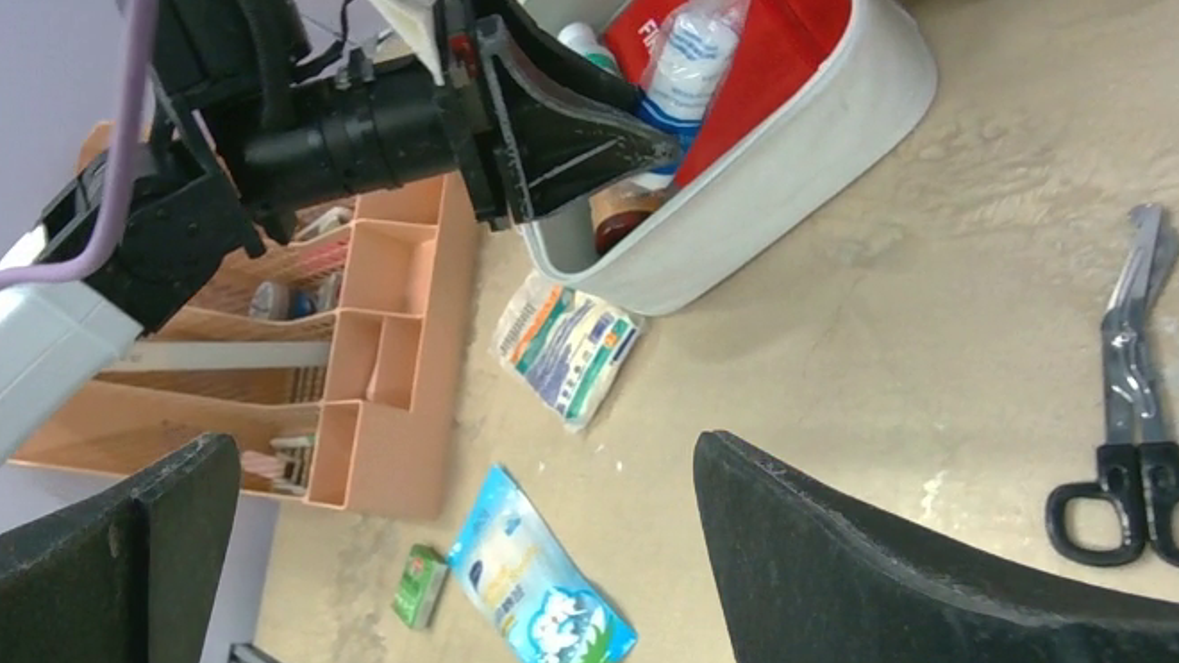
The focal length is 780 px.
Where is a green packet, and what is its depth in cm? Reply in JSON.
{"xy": [424, 572], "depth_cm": 60.9}
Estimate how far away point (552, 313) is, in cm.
57.4
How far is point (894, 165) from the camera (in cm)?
40.2
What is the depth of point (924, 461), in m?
0.360
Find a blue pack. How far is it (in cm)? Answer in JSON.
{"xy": [561, 626], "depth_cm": 48.9}
